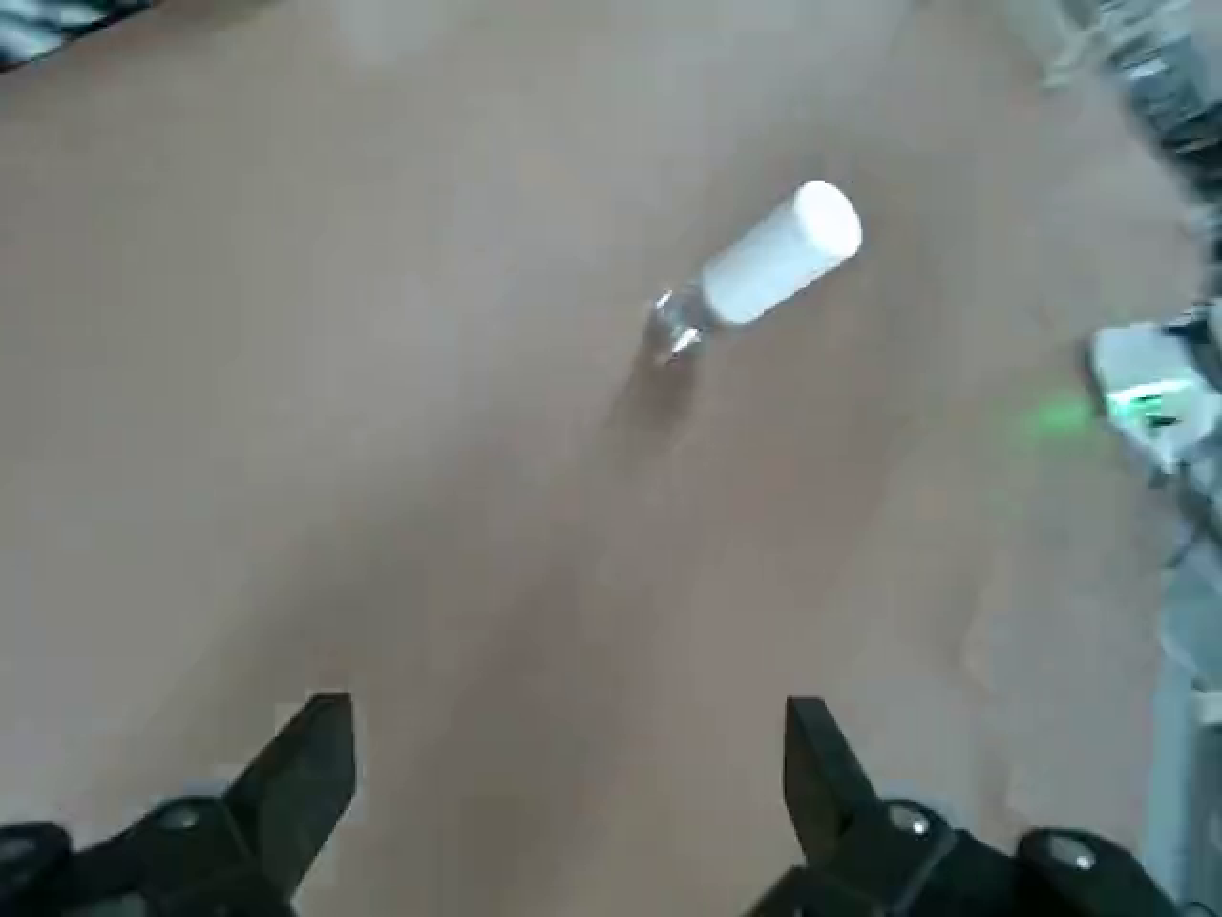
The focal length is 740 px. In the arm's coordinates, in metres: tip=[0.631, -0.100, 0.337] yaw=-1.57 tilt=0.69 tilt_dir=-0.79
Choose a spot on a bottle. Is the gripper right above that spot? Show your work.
Bottle: pixel (808, 237)
Where the gripper would land: (318, 718)
Error right in the image ≈ 0.248 m
Error up in the image ≈ 0.312 m
Image right, in the arm's axes = (cos(yaw), sin(yaw)) = (cos(-1.57), sin(-1.57)) = (0.001, -1.000)
Image up, in the arm's axes = (-sin(yaw), cos(yaw)) = (1.000, 0.001)
Move = error right × image right + error up × image up = 0.248 × (0.001, -1.000) + 0.312 × (1.000, 0.001) = (0.312, -0.248) m
Target = tip + move = (0.631, -0.100) + (0.312, -0.248) = (0.943, -0.348) m
Distance to move = √(0.312² + (-0.248)²) = 0.399 m
Lined up (within 0.02 m)? 0.399 ≥ 0.02, so no
